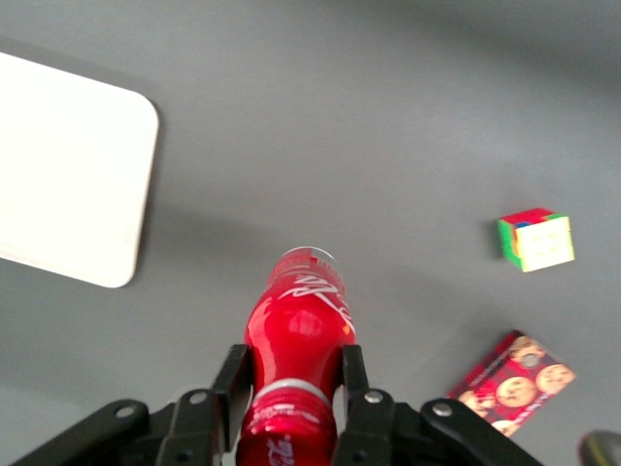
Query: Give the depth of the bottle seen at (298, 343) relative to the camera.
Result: 5.7 inches.
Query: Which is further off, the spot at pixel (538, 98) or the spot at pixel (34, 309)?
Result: The spot at pixel (34, 309).
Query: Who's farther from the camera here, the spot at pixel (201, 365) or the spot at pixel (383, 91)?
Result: The spot at pixel (201, 365).
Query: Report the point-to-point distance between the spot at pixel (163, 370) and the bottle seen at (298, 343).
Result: 20.5 inches.
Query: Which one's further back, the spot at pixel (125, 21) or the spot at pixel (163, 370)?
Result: The spot at pixel (163, 370).
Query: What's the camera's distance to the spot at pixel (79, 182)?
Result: 20.2 inches.
